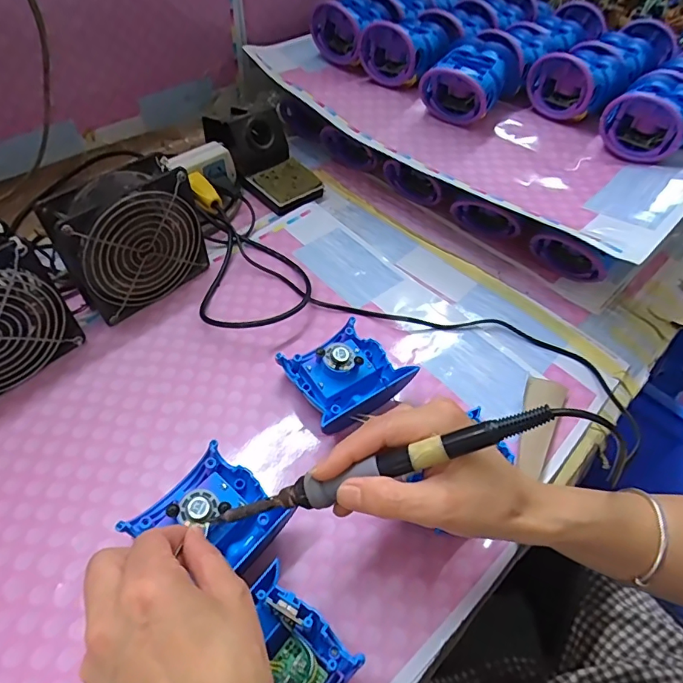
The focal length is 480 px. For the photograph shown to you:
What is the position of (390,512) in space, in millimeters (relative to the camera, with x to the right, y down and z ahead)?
(25, 89, 247)

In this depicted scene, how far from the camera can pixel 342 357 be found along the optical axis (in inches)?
15.21

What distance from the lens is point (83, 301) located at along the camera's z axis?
0.466 m

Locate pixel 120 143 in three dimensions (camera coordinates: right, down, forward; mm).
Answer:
(-284, -254, 610)

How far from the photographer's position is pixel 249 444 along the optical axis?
0.384 metres

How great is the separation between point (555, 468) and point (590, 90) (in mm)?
422

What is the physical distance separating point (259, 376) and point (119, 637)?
242mm

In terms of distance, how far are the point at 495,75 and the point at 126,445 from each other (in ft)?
1.759

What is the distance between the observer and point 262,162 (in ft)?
1.941

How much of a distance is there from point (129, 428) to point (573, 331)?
1.375 ft

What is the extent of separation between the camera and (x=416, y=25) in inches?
23.33

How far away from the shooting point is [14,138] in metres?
0.530

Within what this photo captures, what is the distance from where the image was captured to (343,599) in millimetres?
313

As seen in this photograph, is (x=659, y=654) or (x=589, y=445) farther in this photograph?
(x=659, y=654)

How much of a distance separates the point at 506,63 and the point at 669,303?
0.322 m

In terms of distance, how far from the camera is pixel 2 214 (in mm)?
539

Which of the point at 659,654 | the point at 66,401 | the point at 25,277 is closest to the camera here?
the point at 25,277

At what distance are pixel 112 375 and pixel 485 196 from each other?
397 mm

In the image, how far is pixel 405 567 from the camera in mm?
326

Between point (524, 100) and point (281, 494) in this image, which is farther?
point (524, 100)

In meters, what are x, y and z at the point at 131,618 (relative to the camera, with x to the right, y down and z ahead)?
(-0.089, 0.117, 0.201)

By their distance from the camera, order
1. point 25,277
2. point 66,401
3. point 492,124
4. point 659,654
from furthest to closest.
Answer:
point 492,124 → point 659,654 → point 66,401 → point 25,277

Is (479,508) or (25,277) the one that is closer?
(479,508)
